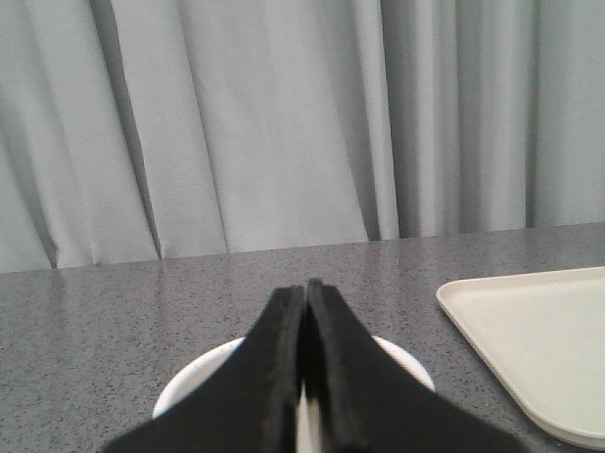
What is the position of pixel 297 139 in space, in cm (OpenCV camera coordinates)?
(-0.7, -11.3, 61.5)

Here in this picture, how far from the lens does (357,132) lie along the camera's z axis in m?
0.630

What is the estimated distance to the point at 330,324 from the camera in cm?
9.4

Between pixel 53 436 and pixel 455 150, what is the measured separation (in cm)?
56.3

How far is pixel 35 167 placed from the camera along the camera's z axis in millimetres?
619

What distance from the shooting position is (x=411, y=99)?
2.053 feet

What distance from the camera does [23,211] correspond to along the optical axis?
620mm

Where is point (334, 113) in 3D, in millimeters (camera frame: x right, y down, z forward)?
(41, -146, 611)

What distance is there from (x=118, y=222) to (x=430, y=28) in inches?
18.27

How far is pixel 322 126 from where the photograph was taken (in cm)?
61.0

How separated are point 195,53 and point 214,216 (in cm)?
20.9

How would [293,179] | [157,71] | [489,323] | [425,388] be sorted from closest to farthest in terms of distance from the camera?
1. [425,388]
2. [489,323]
3. [157,71]
4. [293,179]

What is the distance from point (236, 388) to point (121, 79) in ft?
2.004

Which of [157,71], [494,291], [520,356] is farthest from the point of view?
[157,71]

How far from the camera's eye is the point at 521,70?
611 millimetres

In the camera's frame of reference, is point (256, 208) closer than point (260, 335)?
No

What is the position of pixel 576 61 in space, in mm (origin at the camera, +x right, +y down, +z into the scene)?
(354, -214, 616)

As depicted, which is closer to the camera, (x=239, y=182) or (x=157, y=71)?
(x=157, y=71)

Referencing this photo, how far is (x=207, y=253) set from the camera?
25.22 inches

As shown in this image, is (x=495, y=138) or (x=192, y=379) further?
(x=495, y=138)

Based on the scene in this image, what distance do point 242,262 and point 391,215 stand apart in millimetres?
210

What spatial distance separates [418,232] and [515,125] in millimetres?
186

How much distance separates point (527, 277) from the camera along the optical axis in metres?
0.443
